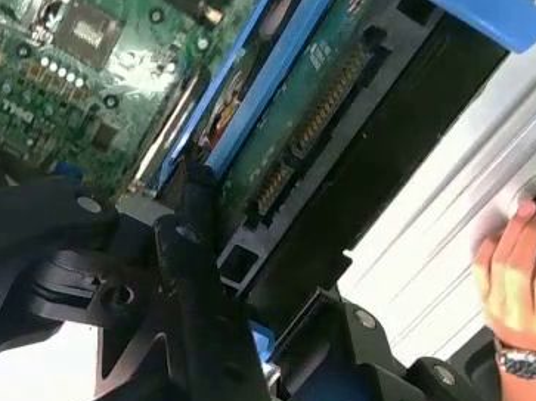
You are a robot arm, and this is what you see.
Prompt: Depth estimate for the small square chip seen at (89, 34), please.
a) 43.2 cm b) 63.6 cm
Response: a)

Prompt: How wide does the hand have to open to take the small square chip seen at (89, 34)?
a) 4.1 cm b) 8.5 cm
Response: a)

